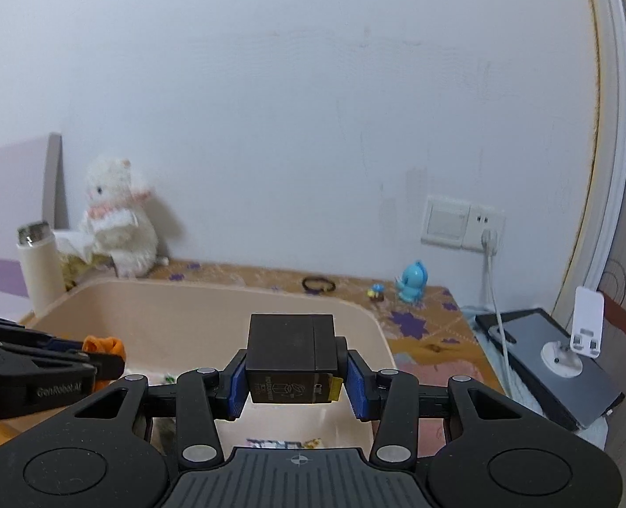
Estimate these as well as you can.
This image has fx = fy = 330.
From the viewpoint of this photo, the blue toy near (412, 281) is 54.7 centimetres away.
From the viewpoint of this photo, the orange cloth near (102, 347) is 19.2 centimetres away.
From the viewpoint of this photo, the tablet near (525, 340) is 51.9 centimetres away.
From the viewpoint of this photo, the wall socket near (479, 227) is 58.8 centimetres away.
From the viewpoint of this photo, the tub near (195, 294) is 30.2 centimetres away.
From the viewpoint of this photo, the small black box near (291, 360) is 11.9 centimetres away.
